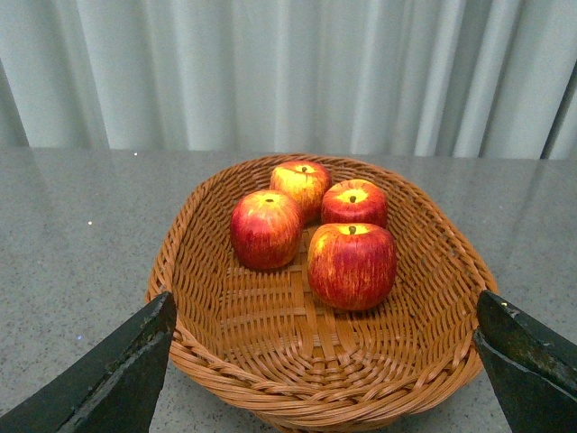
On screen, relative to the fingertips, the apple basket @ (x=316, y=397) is lower.
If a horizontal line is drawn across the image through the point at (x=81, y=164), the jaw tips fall below it.
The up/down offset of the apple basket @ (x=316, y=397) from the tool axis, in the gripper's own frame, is 8.4 cm down.
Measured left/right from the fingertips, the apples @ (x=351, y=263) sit 3.7 cm right.
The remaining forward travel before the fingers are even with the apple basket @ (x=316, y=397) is 2.6 cm.
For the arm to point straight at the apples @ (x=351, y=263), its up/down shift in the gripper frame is 8.6 cm down.
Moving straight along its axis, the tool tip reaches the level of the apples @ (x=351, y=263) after 13.1 cm.
